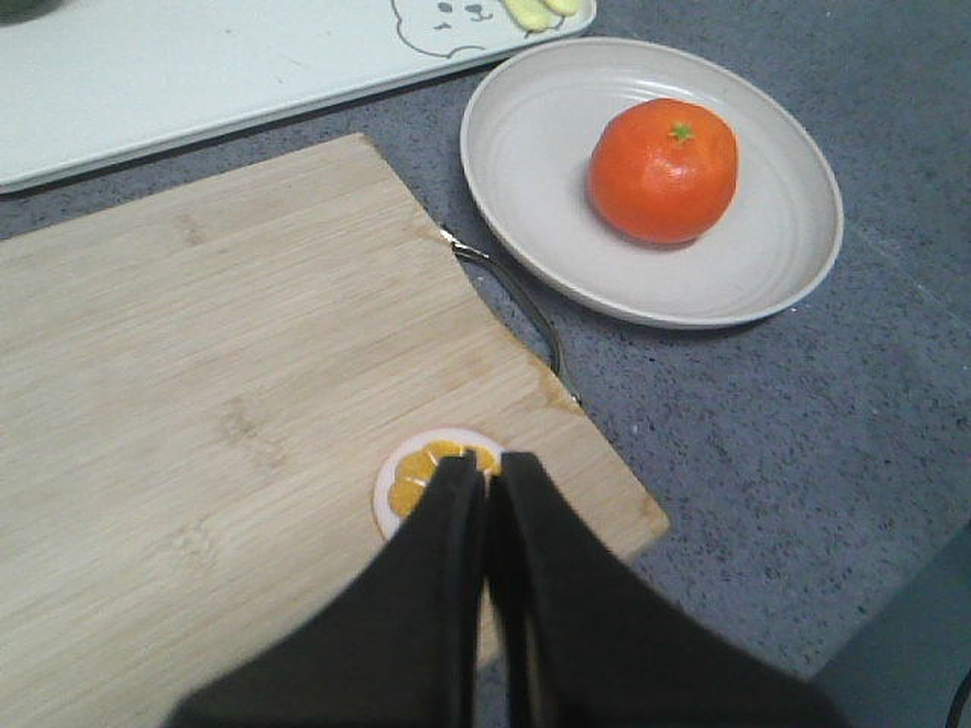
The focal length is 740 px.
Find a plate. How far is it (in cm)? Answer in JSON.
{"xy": [537, 114], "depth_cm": 41.9}
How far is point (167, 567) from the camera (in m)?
0.248
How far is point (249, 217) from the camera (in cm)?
33.0
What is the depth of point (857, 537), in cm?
30.9
